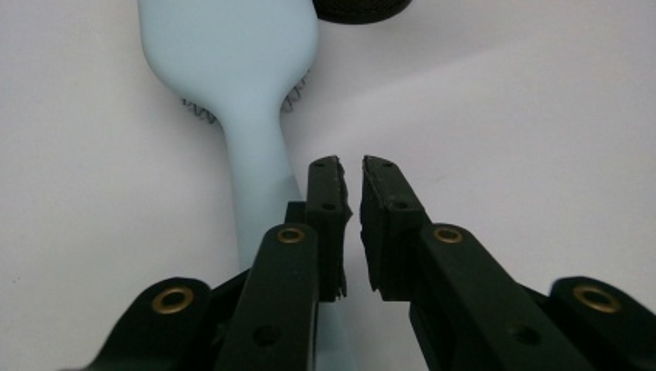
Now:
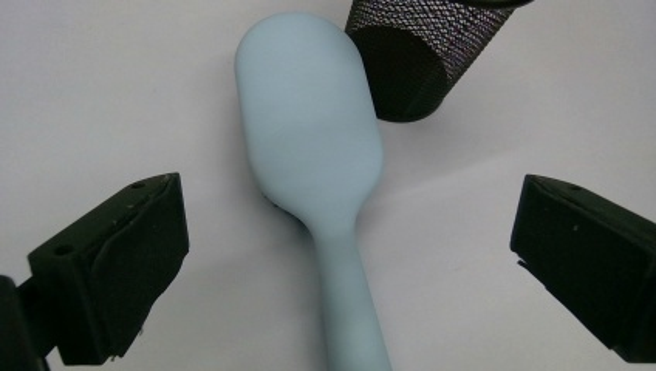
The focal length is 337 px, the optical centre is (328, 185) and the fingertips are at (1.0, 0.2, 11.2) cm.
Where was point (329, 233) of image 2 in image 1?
[241, 118]
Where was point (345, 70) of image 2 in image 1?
out of view
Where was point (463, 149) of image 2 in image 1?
[444, 45]
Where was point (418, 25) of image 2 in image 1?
out of view
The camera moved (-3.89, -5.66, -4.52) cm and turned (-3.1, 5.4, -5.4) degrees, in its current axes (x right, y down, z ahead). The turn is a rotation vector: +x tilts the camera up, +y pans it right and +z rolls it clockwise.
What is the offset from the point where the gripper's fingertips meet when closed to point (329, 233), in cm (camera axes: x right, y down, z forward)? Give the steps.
In image 1: (241, 118)
Lens distortion: small
With the camera's turn undone = (241, 118) rotated by (3.1, -5.4, 5.4) degrees = (213, 87)
Parallax in y = 87 - 233 = -146 px
Pixels from centre = 87 - 185 = -98 px
Depth = (focal length * move down - pixels from centre * move ahead) / parallax = (337 * (-5.66) - (-98) * (-4.52)) / (-146) = (-1907.42 - 442.96) / (-146) = -2350.38 / (-146) = 16.1 cm
Right of the camera = (x - centre x) * depth / focal length = (329 - 328) * 16.1 / 337 = 0.0 cm
Down from the camera = (y - centre y) * depth / focal length = (233 - 185) * 16.1 / 337 = 2.3 cm
From the fingertips = (right, down, depth) - fingertips = (0.0, 2.3, 16.1) - (1.0, 0.2, 11.2) = (-1.0, 2.1, 4.9) cm
If I closed now, would that point be between the fingertips? no
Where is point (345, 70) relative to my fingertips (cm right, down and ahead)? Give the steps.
In image 1: out of view, so can't triangulate
Depth by eye ≈ 18.2 cm
Right of the camera = (x - centre x) * depth / focal length = (345 - 328) * 18.2 / 337 = 0.9 cm
Down from the camera = (y - centre y) * depth / focal length = (70 - 185) * 18.2 / 337 = -6.2 cm
From the fingertips = (right, down, depth) - fingertips = (0.9, -6.2, 18.2) - (1.0, 0.2, 11.2) = (-0.1, -6.4, 7.0) cm
If I closed now, would that point be between the fingertips? no
